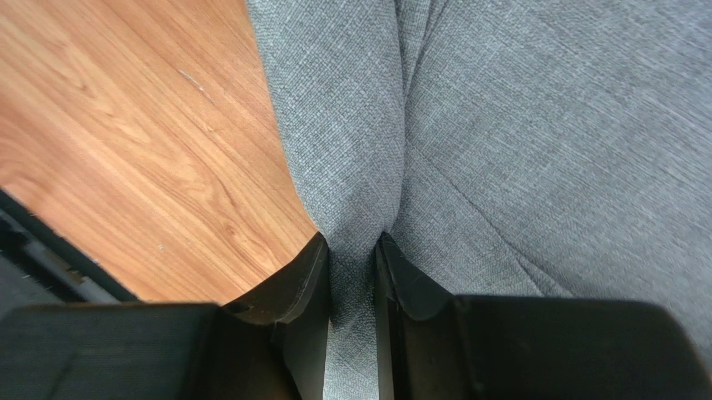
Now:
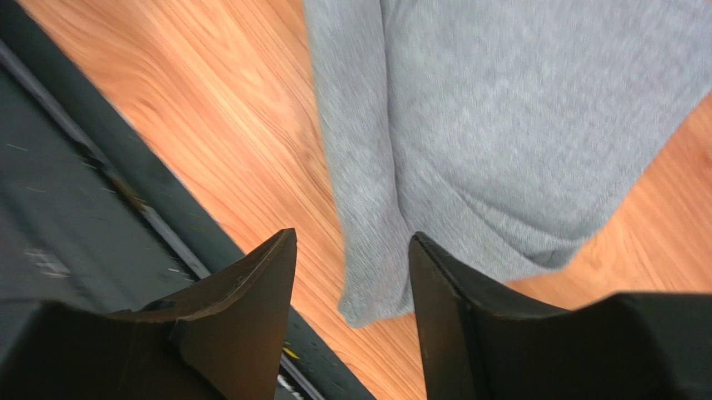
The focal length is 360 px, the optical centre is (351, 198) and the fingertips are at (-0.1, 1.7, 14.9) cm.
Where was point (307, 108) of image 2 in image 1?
[217, 171]
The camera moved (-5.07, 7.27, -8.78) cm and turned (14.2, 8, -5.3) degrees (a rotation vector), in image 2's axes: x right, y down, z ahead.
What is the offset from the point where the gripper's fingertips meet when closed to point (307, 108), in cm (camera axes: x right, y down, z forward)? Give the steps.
Match in image 1: (217, 171)
Lens distortion: small
Corrected for the turn = (217, 171) rotated by (-14.2, -8, 5.3) degrees = (154, 246)
Disparity in x = 154 - 307 = -153 px
Pixels from centre = 154 - 351 = -197 px
Depth = (focal length · move right - pixels from centre · move ahead) / disparity = (360 · (-5.07) - (-197) · (-8.78)) / (-153) = (-1825.2 - 1729.66) / (-153) = -3554.86 / (-153) = 23.2 cm
Right of the camera = (x - centre x) · depth / focal length = (307 - 351) · 23.2 / 360 = -2.8 cm
Down from the camera = (y - centre y) · depth / focal length = (108 - 198) · 23.2 / 360 = -5.8 cm
From the fingertips = (right, down, depth) - fingertips = (-2.8, -5.8, 23.2) - (-0.1, 1.7, 14.9) = (-2.7, -7.5, 8.3) cm
Is that point where the fingertips would close? no
